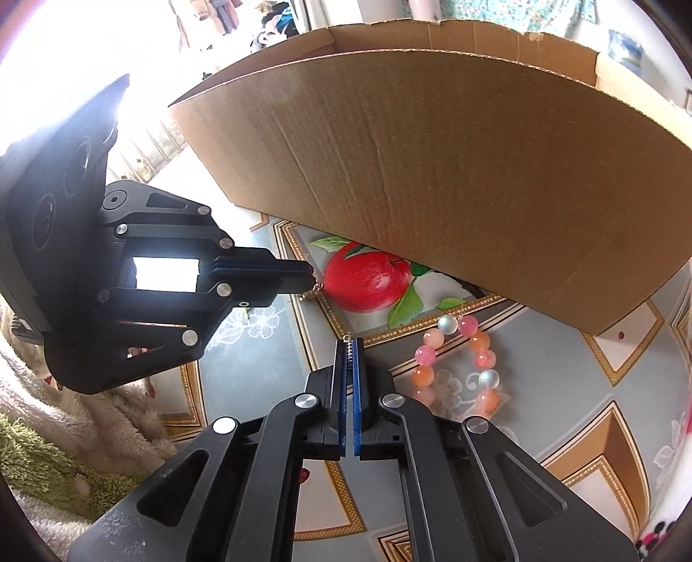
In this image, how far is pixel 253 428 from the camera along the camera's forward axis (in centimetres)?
7.0

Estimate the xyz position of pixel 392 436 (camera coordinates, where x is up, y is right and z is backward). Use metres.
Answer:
(-0.046, 0.012, -0.070)

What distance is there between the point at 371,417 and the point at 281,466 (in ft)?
0.111

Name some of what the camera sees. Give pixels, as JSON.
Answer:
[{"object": "open box", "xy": [432, 164]}]

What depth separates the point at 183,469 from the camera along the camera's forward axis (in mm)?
47

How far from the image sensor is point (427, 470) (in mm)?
51

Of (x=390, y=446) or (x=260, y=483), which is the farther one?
(x=390, y=446)

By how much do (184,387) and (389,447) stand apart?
16.8cm

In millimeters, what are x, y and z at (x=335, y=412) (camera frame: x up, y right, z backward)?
(-42, -5, -80)

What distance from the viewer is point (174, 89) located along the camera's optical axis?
1372mm

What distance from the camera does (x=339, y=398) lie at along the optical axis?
0.285ft

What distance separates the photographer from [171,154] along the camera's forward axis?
1731 millimetres

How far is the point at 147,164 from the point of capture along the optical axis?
5.248 ft

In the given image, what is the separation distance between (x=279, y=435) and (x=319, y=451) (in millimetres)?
15

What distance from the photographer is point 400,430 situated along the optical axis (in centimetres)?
7.2

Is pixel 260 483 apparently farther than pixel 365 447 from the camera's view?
No
